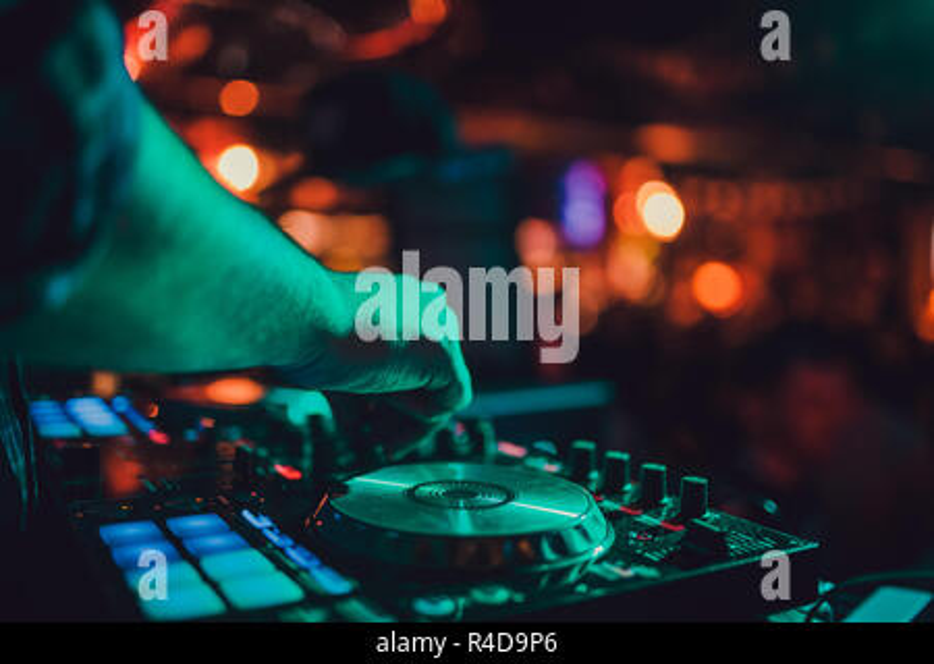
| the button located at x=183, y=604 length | 1.3 in |
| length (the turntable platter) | 5.6 in |
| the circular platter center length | 2.2 in |
